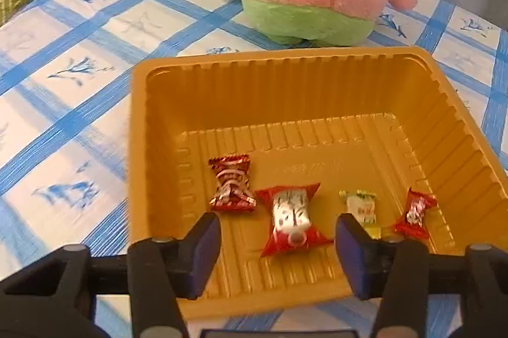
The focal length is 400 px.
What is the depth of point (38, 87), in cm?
37.3
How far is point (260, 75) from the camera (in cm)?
34.5
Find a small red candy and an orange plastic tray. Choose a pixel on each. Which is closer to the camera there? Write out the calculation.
Small red candy: pixel (292, 231), depth ≈ 27.3 cm
Orange plastic tray: pixel (373, 119), depth ≈ 39.5 cm
Comparison: 27.3 < 39.5
Closer: small red candy
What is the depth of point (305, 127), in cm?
37.8
